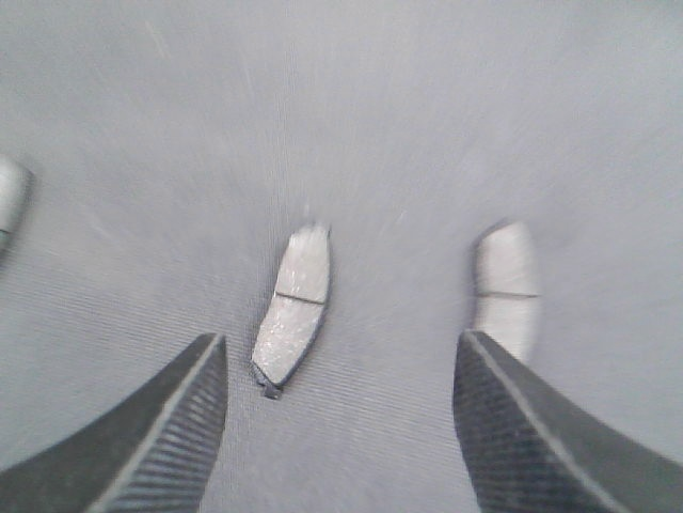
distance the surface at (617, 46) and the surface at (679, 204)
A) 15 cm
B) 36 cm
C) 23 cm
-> A
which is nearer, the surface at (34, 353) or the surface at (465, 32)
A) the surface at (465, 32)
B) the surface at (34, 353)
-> B
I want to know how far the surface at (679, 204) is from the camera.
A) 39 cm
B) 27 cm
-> A
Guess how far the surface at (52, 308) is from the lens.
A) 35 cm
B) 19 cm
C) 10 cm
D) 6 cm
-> A
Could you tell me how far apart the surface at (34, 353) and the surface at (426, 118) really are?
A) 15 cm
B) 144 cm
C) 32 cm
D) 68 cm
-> C
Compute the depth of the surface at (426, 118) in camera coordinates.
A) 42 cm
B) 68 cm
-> A
